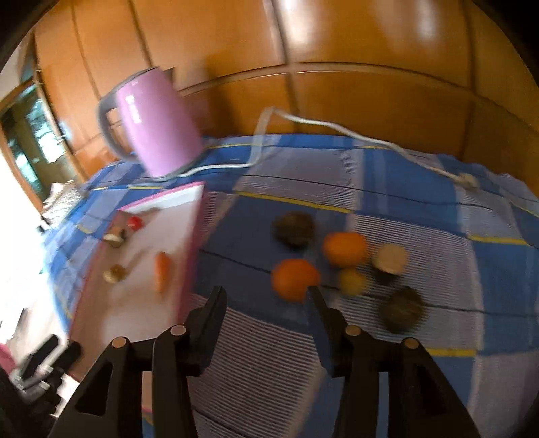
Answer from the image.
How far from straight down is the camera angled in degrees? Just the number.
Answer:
45
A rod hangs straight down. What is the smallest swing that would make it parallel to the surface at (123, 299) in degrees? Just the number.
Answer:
88
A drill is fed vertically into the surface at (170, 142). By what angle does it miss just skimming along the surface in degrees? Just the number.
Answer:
7
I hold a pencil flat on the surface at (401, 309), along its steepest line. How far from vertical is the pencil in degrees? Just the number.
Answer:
77
